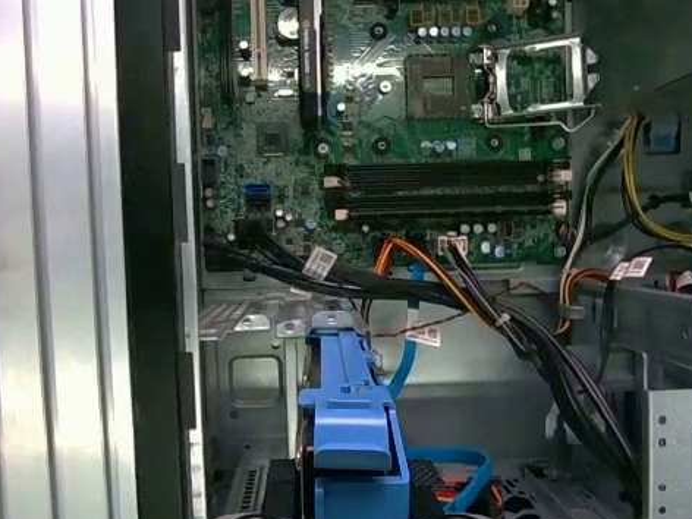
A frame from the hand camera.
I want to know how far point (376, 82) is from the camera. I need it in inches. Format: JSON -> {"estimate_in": 15.2}
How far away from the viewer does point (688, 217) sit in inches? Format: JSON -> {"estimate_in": 16.2}
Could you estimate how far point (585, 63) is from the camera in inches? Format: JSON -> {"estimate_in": 14.6}
